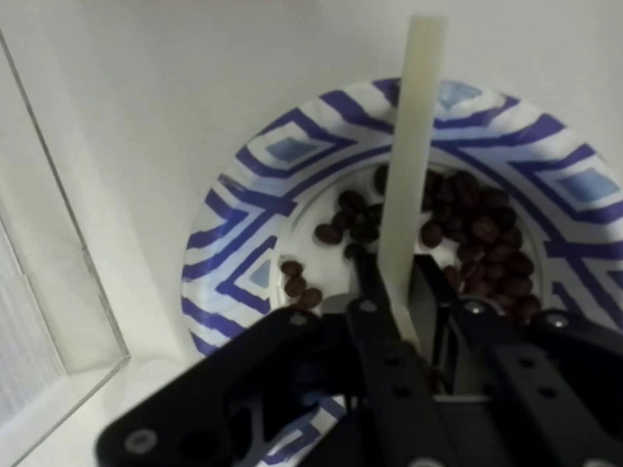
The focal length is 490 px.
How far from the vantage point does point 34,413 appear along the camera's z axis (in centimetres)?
19.8

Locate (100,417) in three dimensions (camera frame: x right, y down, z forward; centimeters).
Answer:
(-9.9, 8.6, 22.8)

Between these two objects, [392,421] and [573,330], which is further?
[573,330]

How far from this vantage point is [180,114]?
19.1 cm

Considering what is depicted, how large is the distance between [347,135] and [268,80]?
0.049m

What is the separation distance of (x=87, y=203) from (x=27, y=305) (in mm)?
51

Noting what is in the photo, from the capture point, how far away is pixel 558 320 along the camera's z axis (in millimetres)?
120

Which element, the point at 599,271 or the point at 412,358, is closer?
the point at 412,358

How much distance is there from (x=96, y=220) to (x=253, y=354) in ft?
0.429

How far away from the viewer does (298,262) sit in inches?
7.54

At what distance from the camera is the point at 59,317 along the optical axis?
21.6 centimetres

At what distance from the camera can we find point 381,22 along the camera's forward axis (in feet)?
0.569

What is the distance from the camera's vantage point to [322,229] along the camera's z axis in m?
0.185

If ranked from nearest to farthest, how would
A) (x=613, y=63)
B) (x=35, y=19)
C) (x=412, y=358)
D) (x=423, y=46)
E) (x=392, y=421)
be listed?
(x=392, y=421), (x=412, y=358), (x=423, y=46), (x=613, y=63), (x=35, y=19)

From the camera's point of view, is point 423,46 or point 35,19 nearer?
point 423,46

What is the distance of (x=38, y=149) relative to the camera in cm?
20.0

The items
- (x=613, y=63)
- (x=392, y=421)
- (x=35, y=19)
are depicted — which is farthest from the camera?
(x=35, y=19)

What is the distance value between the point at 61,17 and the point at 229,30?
67 millimetres

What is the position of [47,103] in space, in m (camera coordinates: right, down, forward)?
(-0.106, -0.053, 0.197)

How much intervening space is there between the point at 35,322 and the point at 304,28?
16.3cm

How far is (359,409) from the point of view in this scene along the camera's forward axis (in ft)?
0.304

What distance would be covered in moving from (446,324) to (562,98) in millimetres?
96

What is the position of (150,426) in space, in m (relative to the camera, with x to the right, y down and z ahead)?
(-0.028, 0.034, 0.085)
